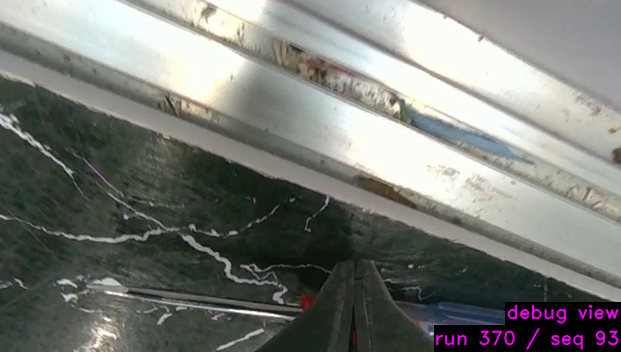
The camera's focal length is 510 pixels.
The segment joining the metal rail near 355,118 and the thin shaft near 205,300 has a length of 76 millimetres.
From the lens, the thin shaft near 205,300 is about 166 millimetres away.
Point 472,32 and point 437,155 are 41 millimetres apart.
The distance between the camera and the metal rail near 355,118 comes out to 161 millimetres.
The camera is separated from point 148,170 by 150 millimetres.
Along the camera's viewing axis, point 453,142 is 166 millimetres out.
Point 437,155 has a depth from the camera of 167 millimetres.
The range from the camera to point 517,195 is 172 millimetres.
